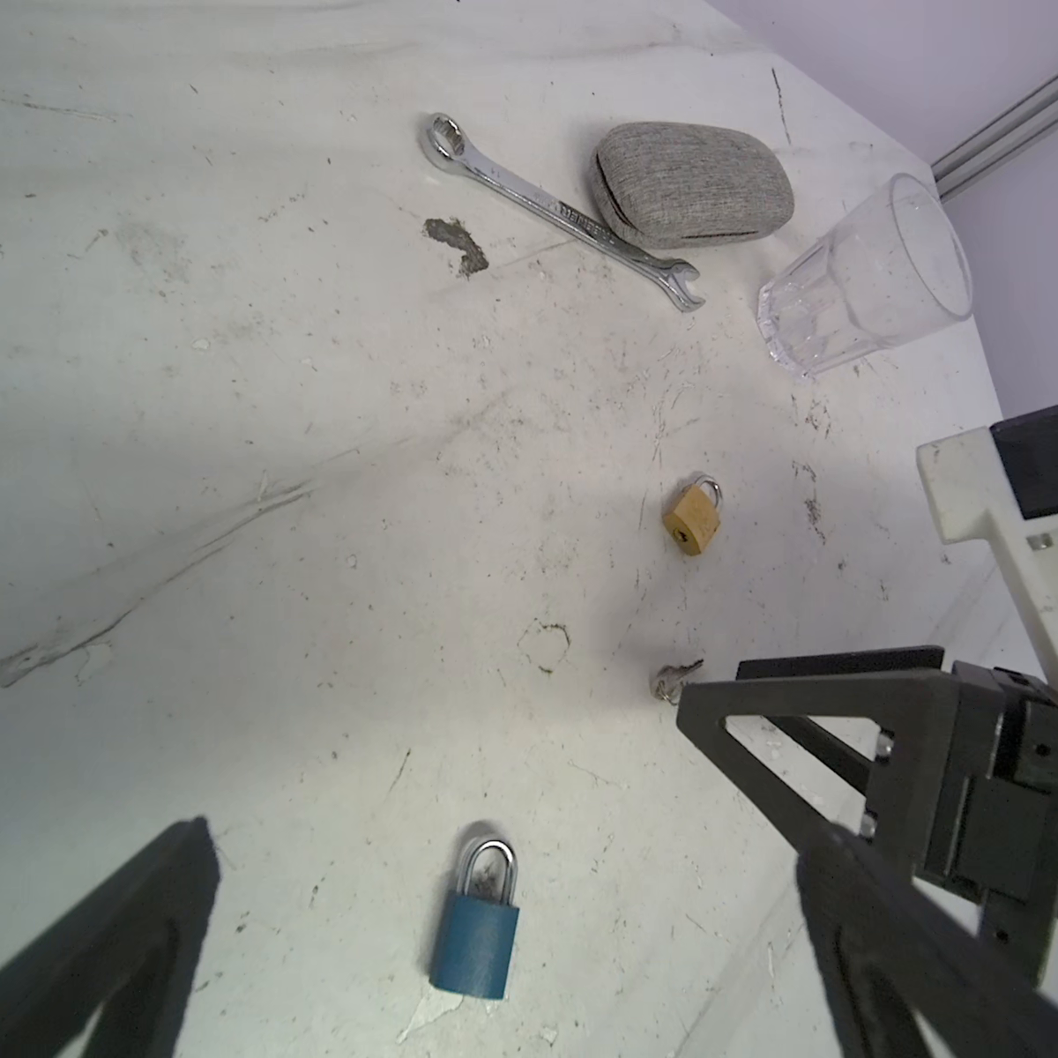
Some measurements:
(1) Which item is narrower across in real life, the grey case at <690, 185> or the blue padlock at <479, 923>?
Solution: the blue padlock
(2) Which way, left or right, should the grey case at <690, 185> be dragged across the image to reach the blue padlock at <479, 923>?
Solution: left
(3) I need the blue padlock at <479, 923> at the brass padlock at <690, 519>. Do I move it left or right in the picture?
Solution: right
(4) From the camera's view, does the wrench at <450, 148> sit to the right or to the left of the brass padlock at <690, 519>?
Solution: left
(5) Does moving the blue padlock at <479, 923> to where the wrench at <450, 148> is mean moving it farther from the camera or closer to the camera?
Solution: farther
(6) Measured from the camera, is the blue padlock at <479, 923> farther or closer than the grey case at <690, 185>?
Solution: closer
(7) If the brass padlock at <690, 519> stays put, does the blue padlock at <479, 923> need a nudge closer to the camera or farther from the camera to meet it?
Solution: farther
